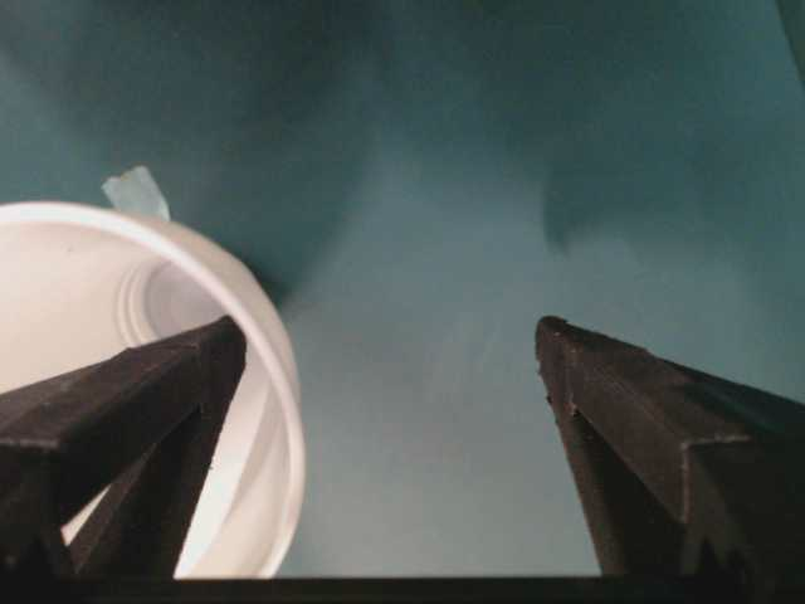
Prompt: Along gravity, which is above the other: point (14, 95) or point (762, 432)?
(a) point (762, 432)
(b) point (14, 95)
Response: (a) point (762, 432)

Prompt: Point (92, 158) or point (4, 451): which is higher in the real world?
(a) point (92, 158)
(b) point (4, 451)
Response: (b) point (4, 451)

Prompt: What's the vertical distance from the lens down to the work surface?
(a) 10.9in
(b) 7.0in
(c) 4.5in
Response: (b) 7.0in

